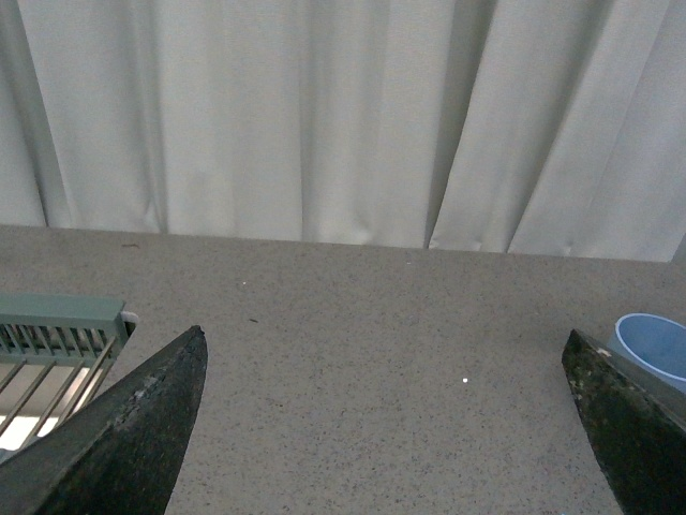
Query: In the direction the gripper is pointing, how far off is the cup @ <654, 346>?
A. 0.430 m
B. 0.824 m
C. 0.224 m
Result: C.
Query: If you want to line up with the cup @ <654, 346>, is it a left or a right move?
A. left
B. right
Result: B.
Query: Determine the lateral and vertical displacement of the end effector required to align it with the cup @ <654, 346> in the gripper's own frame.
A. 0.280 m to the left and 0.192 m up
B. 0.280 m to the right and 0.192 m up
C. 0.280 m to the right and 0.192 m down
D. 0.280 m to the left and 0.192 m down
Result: C.
